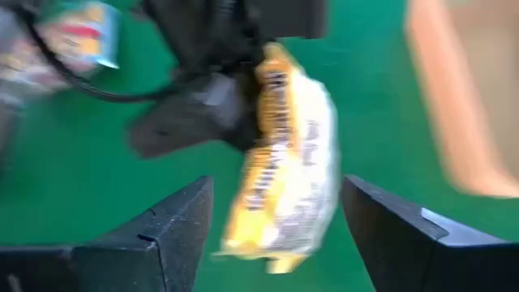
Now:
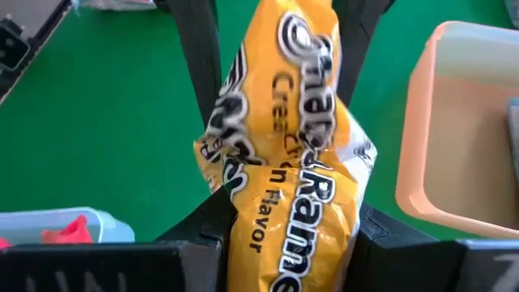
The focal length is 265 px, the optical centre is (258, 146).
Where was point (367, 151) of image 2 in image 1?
moved
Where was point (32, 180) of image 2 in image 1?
out of view
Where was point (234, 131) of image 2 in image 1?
moved
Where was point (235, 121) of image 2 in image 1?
moved
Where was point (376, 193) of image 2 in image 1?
[427, 179]
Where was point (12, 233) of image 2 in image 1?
out of view
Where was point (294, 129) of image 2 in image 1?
moved
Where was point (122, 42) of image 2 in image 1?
[79, 119]
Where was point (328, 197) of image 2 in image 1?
moved
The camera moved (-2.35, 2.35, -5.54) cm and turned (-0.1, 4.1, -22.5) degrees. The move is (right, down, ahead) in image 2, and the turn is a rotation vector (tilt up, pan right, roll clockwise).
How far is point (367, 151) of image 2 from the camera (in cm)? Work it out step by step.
Same point in image 1: it moved, so can't triangulate
Depth by eye ≈ 7.9 cm
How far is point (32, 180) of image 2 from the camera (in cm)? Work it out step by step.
Same point in image 1: out of view, so can't triangulate
Depth by eye ≈ 29.8 cm
